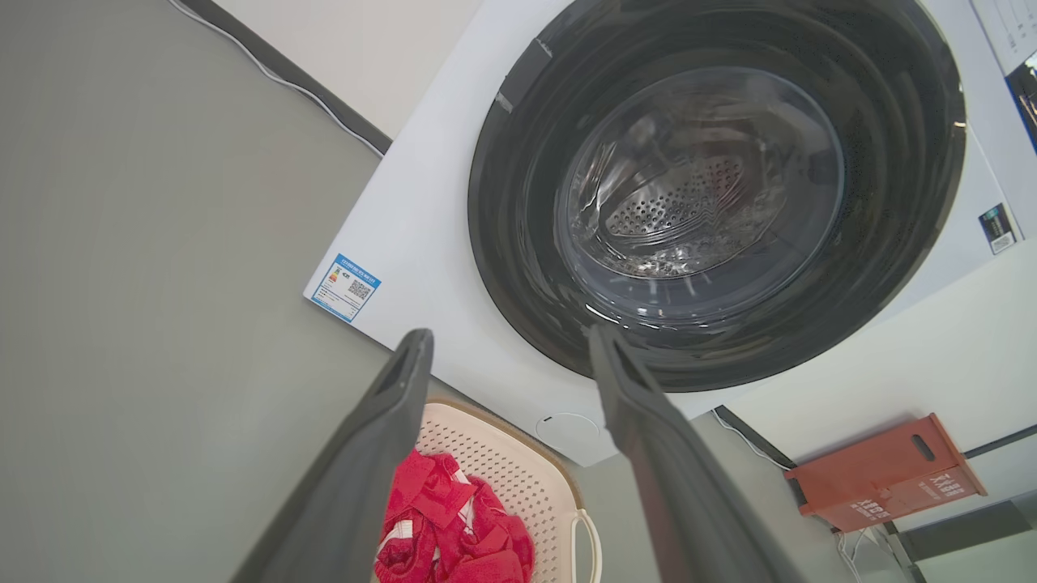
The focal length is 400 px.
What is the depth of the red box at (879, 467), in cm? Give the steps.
True span ≈ 31.7 cm
Opposite edges: (869, 439), (898, 516)
Span in the image = √((898 − 869)² + (516 − 439)²) = 82 px
Distance from the camera = focal length × true span ÷ span in the image = 400 × 31.7 ÷ 82 = 154.6 cm
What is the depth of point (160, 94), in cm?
71.1
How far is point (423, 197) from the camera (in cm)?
49.6
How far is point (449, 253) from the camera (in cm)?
53.8
